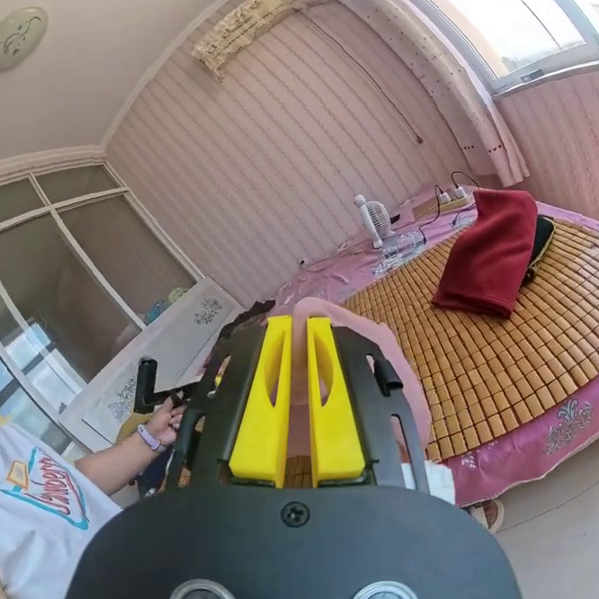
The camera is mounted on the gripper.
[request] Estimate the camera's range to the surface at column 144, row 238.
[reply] About 2.09 meters.
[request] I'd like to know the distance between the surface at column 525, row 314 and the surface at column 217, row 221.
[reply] ~2.21 meters
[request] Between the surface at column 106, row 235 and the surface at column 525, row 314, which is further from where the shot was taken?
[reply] The surface at column 106, row 235 is further.
